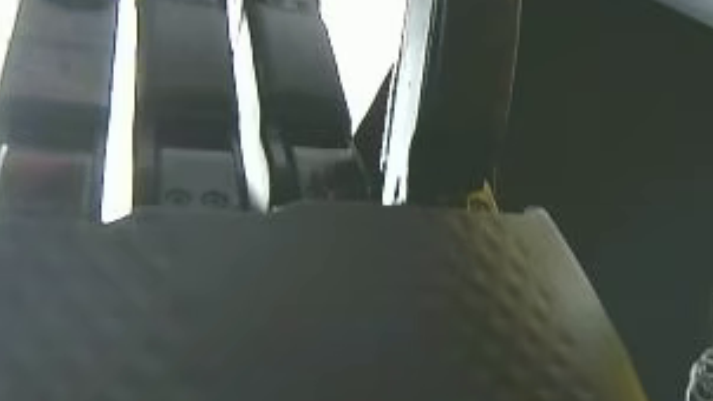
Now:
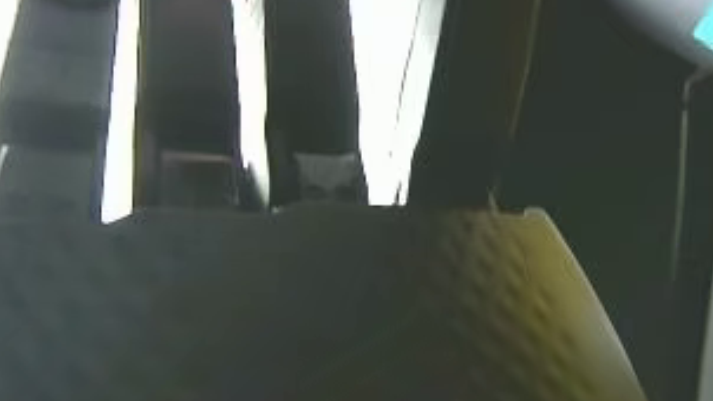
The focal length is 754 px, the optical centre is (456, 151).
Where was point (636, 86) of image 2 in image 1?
[592, 21]
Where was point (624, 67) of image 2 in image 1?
[579, 2]
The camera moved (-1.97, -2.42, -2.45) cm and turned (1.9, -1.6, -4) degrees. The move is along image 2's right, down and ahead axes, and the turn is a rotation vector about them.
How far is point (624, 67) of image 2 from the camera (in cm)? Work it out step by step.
Same point in image 1: (579, 2)
Lens distortion: small
Corrected for the turn = (579, 2) rotated by (-1.9, 1.6, 4) degrees = (609, 37)
Disparity in y = 37 - 67 = -30 px
Pixels from centre = 37 - 151 = -114 px
Depth = (focal length * move down - pixels from centre * move ahead) / disparity = (754 * (-2.42) - (-114) * (-2.45)) / (-30) = (-1824.68 - 279.3) / (-30) = -2103.98 / (-30) = 70.1 cm
